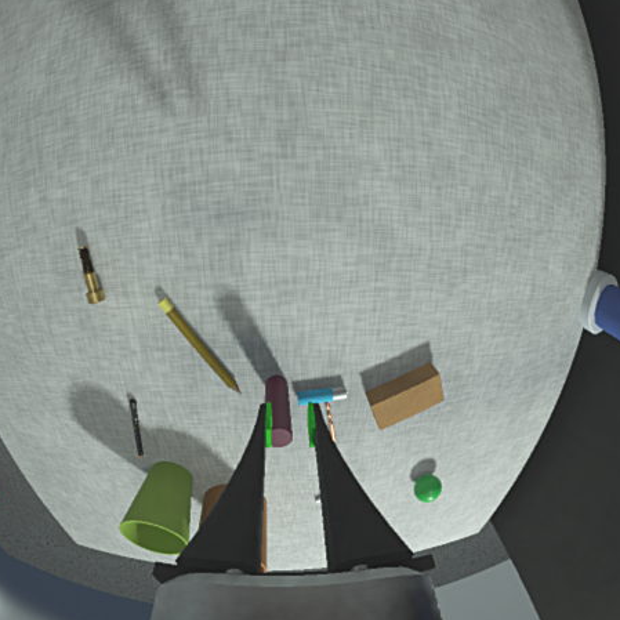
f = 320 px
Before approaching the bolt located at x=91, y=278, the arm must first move 17.9cm left and 3.5cm up.
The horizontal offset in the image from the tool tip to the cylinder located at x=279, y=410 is 0.4cm left.
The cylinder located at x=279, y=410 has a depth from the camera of 25.7cm.
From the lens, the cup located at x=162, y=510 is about 27.6cm away.
